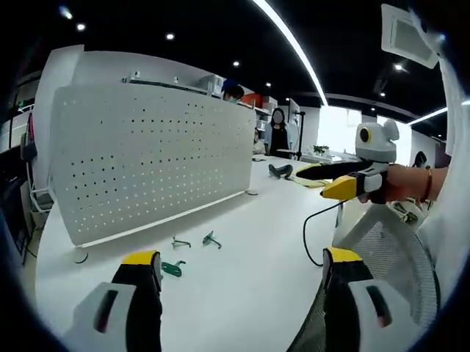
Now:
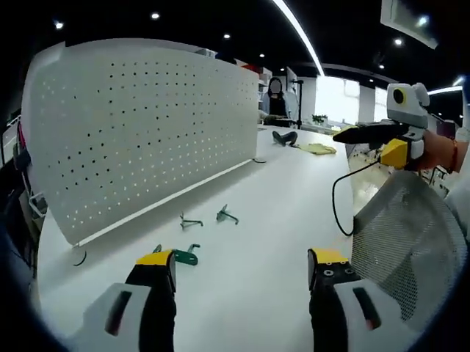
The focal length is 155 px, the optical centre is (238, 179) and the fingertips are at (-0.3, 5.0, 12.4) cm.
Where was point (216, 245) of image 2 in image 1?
[200, 264]
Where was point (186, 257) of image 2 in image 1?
[173, 269]
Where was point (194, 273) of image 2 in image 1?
[179, 285]
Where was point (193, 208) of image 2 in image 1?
[184, 231]
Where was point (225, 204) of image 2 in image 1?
[212, 231]
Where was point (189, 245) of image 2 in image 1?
[176, 261]
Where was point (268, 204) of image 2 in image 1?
[251, 234]
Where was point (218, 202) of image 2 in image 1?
[206, 229]
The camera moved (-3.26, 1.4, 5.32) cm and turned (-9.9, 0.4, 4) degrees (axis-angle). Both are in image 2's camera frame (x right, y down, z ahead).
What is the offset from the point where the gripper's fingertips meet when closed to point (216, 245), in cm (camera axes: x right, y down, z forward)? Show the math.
Same point in image 1: (200, 264)
Lens distortion: too large to triangulate
Depth by eye ~ 24.9 cm
Right of the camera ~ -3.9 cm
Down from the camera ~ 11.3 cm
From the fingertips = (right, down, depth) - fingertips = (-3.9, 11.3, 24.9) - (-0.3, 5.0, 12.4) = (-3.6, 6.3, 12.5) cm
Would the fingertips close on that exact spot? no
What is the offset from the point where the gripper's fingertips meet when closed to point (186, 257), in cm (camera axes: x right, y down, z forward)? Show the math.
Same point in image 1: (173, 269)
Lens distortion: too large to triangulate
Depth by eye ~ 20.3 cm
Right of the camera ~ -7.8 cm
Down from the camera ~ 11.7 cm
From the fingertips = (right, down, depth) - fingertips = (-7.8, 11.7, 20.3) - (-0.3, 5.0, 12.4) = (-7.5, 6.7, 7.9) cm
Would the fingertips close on that exact spot? no
